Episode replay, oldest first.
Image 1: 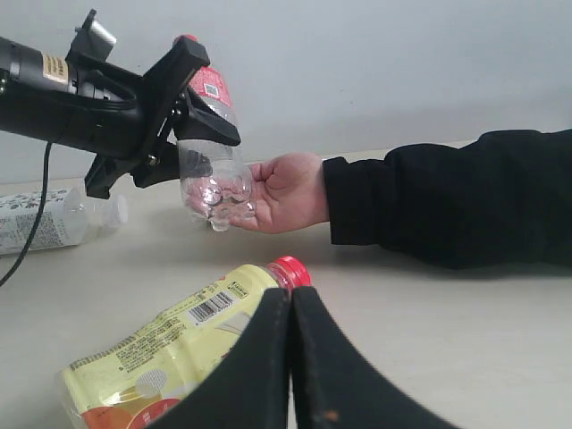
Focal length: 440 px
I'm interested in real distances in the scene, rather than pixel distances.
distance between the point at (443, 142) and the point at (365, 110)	138 mm
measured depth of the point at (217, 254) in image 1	496 mm
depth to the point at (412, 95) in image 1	654 mm
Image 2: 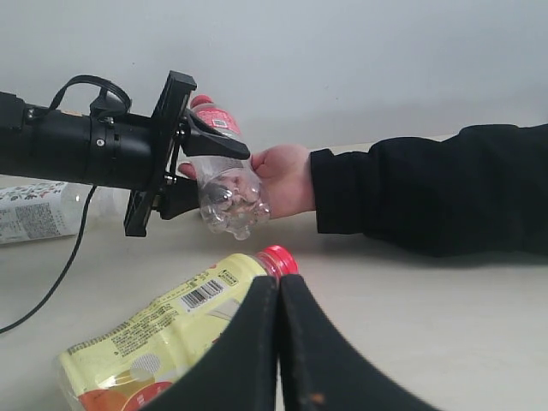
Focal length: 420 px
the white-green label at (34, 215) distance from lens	512 mm
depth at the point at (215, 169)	369 mm
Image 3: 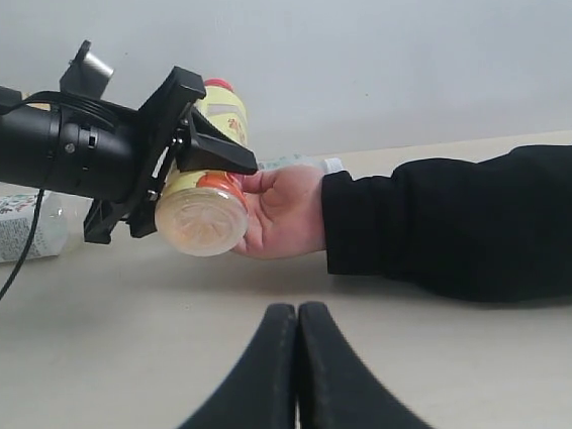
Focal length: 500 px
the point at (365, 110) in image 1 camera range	669 mm
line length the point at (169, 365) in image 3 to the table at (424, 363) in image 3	191 mm
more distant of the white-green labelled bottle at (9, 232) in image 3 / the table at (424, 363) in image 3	the white-green labelled bottle
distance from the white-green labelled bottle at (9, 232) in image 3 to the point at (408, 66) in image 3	500 mm
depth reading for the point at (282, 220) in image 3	423 mm
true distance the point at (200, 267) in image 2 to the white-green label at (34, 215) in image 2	222 mm
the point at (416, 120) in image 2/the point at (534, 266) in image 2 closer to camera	the point at (534, 266) in image 2
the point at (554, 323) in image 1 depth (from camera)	360 mm
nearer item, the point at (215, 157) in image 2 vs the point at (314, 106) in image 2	the point at (215, 157) in image 2
